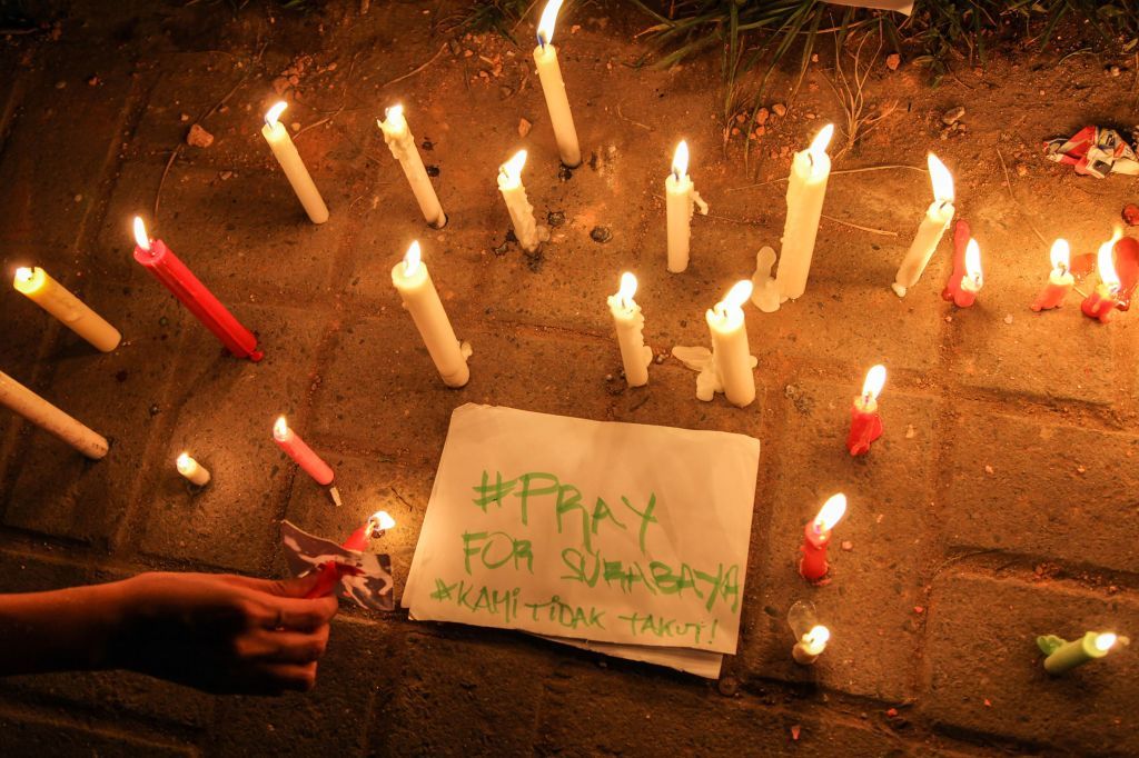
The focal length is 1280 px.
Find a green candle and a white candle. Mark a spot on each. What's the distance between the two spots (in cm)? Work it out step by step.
Green candle: pixel (1075, 650), depth ≈ 86.3 cm
White candle: pixel (803, 216), depth ≈ 93.0 cm
Offset across the image ≈ 34.7 cm
Depth offset = 93.0 - 86.3 = 6.7 cm
Straight-line distance = √(offset across the image² + depth offset²) = √(34.7² + 6.7²) = 35.3 cm
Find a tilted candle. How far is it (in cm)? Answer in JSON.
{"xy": [293, 163], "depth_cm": 105.4}
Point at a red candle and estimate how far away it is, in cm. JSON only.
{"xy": [194, 293], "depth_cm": 99.2}
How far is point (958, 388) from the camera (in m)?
0.992
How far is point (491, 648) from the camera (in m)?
0.956
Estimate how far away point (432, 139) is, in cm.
114.3
